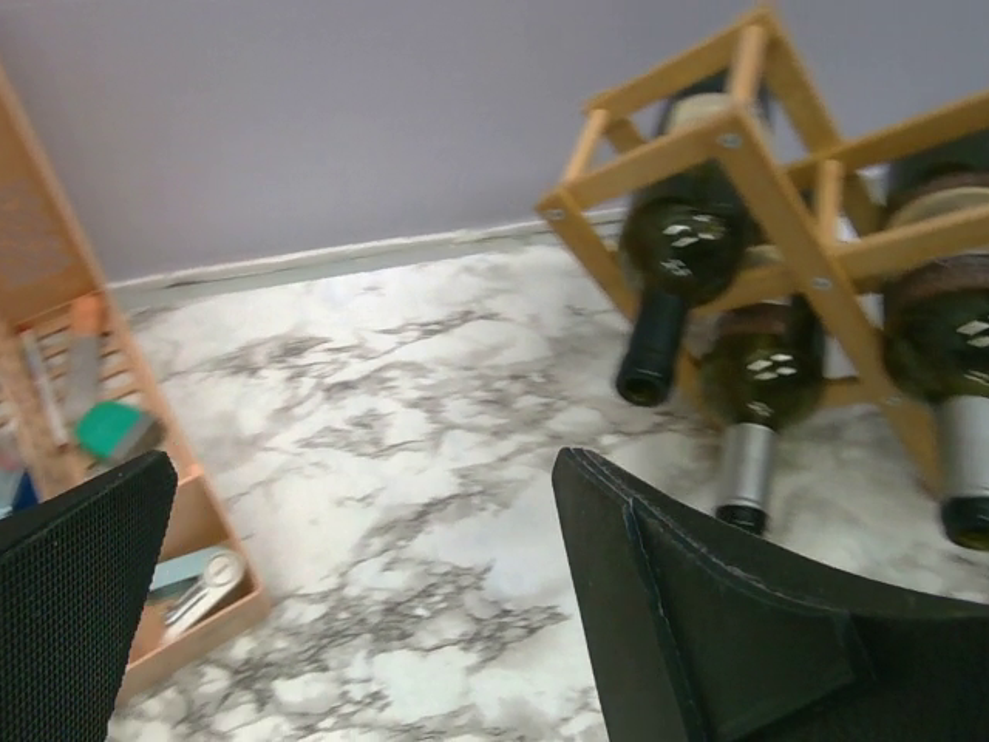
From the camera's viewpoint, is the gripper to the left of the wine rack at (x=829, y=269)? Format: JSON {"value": true}
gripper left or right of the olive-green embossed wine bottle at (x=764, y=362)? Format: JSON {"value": "left"}
